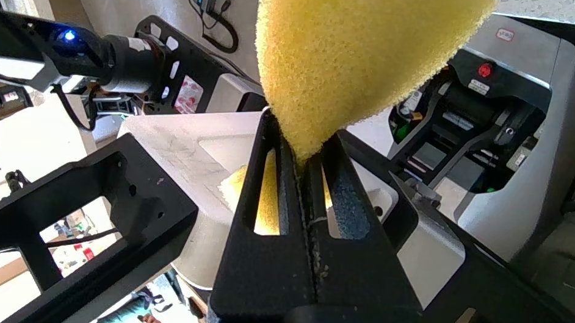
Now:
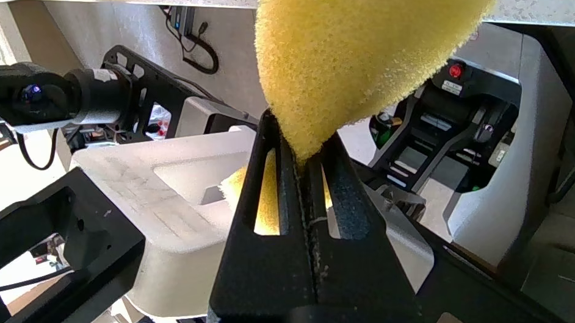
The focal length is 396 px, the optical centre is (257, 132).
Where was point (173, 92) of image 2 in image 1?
[208, 67]
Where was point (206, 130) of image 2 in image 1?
[238, 108]
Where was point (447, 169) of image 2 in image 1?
[463, 169]
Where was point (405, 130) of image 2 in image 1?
[426, 126]
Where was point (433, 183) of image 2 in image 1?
[447, 181]
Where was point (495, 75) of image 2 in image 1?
[525, 78]
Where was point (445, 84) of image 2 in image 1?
[472, 83]
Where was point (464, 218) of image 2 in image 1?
[475, 218]
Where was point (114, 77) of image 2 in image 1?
[148, 47]
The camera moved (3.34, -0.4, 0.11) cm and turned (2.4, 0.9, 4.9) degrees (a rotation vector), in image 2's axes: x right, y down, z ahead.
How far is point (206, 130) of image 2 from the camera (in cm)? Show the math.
In image 1: (238, 108)
Lens distortion: small
With the camera's turn undone = (238, 108) rotated by (-2.4, -0.9, -4.9) degrees = (231, 127)
Parallax in x = 231 - 206 = 25 px
Pixels from centre = 231 - 257 = -26 px
Depth = (focal length * move right - pixels from centre * move ahead) / parallax = (396 * 3.34 - (-26) * 0.11) / 25 = (1322.64 - (-2.86)) / 25 = 1325.5 / 25 = 53.0 cm
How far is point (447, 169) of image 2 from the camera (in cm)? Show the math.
In image 1: (463, 169)
Lens distortion: small
With the camera's turn undone = (463, 169) rotated by (-2.4, -0.9, -4.9) degrees = (459, 168)
Parallax in x = 459 - 447 = 12 px
Pixels from centre = 459 - 257 = 202 px
Depth = (focal length * move right - pixels from centre * move ahead) / parallax = (396 * 3.34 - 202 * 0.11) / 12 = (1322.64 - 22.22) / 12 = 1300.42 / 12 = 108.4 cm
